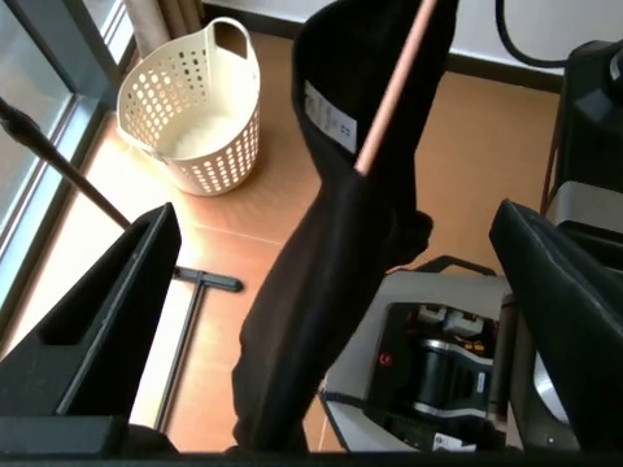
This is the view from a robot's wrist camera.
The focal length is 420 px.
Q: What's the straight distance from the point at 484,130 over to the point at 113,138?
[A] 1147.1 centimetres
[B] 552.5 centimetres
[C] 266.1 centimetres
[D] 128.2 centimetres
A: D
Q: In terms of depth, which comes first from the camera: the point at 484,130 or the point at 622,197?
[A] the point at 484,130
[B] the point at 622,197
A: B
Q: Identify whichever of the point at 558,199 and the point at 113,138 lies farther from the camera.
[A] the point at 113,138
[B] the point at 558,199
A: A
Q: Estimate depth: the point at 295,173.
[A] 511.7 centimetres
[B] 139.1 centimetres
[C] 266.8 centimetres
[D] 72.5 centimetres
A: B
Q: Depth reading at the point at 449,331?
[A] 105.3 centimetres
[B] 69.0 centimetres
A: A
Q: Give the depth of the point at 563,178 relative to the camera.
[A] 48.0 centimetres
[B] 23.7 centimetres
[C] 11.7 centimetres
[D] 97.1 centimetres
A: A
